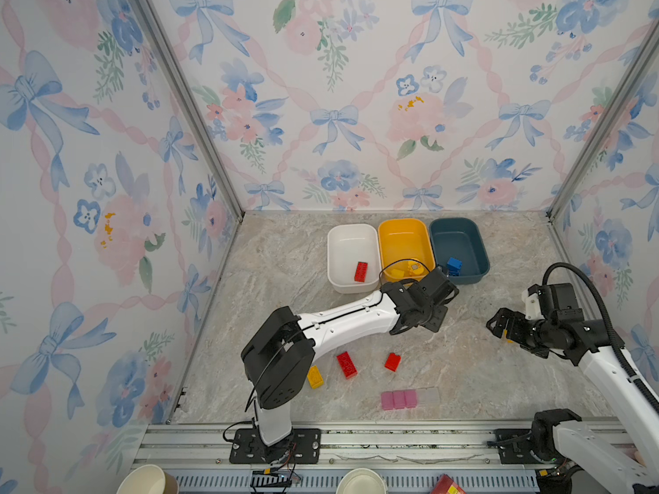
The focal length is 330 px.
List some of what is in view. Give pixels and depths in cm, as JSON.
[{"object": "aluminium rail base", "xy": [486, 448], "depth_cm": 76.7}, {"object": "red small lego", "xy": [393, 360], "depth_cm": 88.1}, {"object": "pink translucent block", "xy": [429, 396], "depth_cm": 82.3}]
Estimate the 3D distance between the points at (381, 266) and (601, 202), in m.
0.714
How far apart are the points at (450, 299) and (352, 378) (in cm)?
35.8
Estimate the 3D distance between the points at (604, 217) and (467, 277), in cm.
45.1
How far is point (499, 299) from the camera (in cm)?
100.7
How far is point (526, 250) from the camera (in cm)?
112.5
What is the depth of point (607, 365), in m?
0.505
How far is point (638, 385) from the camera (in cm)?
47.1
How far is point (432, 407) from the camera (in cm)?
81.3
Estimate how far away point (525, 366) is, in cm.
87.9
